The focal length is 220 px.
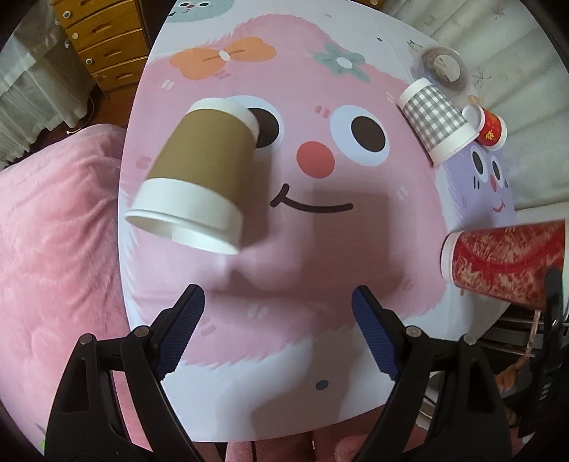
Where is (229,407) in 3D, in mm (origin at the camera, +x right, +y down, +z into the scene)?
(-49, 165, 149)

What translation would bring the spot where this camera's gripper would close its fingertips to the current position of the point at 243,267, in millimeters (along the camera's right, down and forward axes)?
(-30, -6, 36)

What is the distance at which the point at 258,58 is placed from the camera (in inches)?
7.50

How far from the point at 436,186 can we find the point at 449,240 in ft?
0.23

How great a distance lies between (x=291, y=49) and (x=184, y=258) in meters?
0.27

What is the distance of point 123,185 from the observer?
0.490 ft

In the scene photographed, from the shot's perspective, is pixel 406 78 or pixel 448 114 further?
pixel 406 78

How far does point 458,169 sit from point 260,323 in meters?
0.35

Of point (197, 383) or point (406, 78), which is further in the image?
point (406, 78)

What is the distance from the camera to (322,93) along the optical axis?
0.20 m

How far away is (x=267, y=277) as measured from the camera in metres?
0.17

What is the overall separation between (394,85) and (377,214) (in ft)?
0.70

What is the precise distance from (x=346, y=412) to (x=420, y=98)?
37.5 cm

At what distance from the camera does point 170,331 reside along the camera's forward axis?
70mm

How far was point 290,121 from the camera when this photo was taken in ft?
0.62

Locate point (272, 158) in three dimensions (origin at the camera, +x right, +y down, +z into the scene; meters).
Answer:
(-0.008, -0.063, 0.181)

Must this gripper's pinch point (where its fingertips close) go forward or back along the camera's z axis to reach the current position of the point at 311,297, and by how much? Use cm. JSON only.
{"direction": "forward", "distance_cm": 4.6}

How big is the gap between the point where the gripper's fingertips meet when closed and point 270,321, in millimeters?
54

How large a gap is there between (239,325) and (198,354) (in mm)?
45

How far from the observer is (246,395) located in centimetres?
15.4

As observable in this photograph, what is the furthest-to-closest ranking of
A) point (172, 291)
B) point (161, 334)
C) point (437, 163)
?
point (437, 163)
point (172, 291)
point (161, 334)

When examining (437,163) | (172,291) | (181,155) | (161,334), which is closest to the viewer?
(161,334)

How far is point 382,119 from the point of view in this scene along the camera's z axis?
0.22 meters

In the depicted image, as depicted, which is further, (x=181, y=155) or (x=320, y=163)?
(x=320, y=163)

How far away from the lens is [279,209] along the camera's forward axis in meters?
0.18

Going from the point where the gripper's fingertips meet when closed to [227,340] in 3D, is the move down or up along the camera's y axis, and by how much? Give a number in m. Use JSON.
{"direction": "down", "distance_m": 0.054}

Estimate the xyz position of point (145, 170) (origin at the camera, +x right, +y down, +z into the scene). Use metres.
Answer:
(-0.117, -0.052, 0.155)
